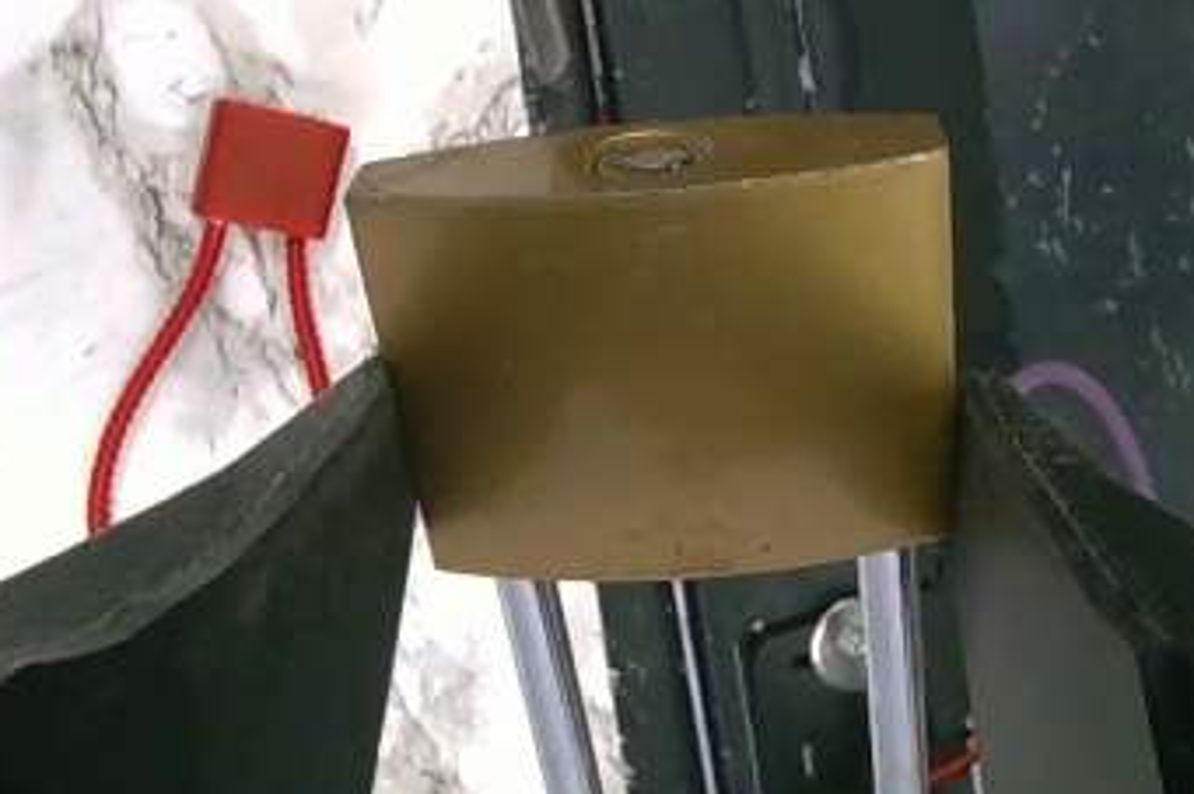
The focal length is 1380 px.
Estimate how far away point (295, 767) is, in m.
0.099
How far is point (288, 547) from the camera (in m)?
0.098
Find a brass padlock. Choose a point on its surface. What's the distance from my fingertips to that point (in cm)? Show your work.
Where the fingertips would meet: pixel (692, 410), depth ≈ 14.9 cm
Brass padlock: pixel (667, 341), depth ≈ 12.8 cm
Forward = object depth - fingertip depth = 12.8 - 14.9 = -2.1 cm
Right of the fingertips ≈ -0.2 cm
Down from the fingertips ≈ -0.9 cm
Total distance = √(forward² + right² + down²) = √((-2.1)² + (-0.2)² + (-0.9)²) = 2.3 cm
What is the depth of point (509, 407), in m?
0.132
